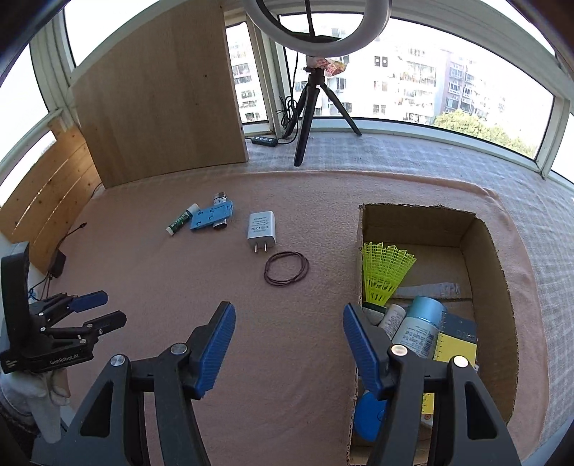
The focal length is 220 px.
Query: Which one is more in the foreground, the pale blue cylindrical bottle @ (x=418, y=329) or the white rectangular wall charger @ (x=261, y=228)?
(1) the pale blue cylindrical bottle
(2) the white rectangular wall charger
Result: 1
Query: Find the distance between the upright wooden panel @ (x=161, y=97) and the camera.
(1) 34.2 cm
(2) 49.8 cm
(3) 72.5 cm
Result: 1
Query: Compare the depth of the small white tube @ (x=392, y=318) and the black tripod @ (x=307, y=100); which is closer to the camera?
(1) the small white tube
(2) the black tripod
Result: 1
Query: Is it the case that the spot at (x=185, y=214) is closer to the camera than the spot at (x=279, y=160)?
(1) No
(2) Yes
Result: 2
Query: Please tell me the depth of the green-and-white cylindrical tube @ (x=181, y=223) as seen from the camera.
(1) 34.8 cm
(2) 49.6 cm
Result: 1
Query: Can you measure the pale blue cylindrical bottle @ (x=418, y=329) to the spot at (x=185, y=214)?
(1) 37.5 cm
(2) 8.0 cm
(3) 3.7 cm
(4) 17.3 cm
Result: 1
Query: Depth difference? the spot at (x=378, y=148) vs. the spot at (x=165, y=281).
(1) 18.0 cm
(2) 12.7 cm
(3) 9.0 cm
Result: 2
